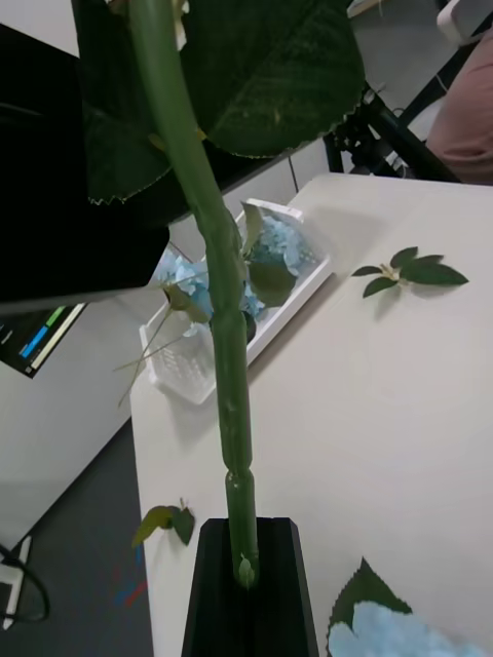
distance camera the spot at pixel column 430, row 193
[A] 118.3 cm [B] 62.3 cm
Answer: [B] 62.3 cm
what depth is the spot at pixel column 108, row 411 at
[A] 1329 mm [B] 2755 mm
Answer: [B] 2755 mm
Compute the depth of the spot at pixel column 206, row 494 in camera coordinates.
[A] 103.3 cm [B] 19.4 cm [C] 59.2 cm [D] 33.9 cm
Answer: [C] 59.2 cm
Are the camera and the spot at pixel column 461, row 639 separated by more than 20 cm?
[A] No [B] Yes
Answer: [B] Yes
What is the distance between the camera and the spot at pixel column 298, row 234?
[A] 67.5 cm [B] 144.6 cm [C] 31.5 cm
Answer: [A] 67.5 cm
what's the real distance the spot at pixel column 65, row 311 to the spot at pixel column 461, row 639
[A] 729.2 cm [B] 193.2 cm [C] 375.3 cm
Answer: [B] 193.2 cm
